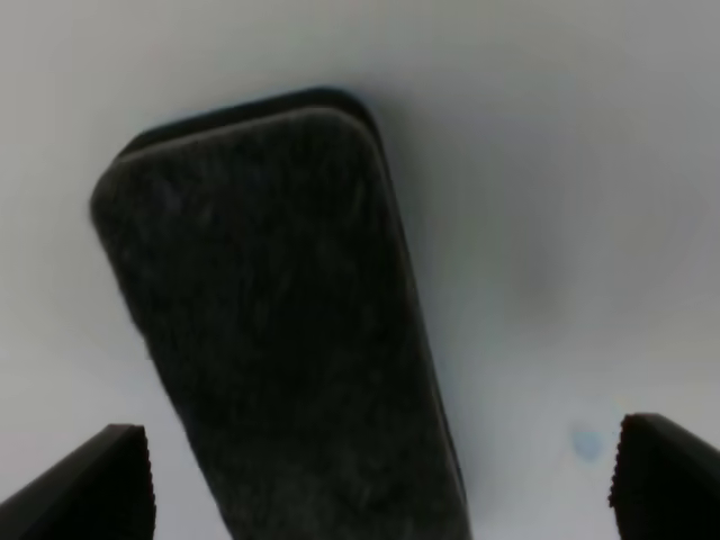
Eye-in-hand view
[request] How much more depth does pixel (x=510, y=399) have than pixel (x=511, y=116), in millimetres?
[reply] 33
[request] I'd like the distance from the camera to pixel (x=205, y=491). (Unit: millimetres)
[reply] 182
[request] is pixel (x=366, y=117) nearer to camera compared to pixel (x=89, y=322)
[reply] yes
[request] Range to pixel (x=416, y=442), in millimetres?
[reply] 143
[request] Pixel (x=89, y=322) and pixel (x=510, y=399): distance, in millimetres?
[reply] 102
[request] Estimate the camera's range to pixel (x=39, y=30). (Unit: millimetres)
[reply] 128
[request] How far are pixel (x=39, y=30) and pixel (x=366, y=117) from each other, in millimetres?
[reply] 63
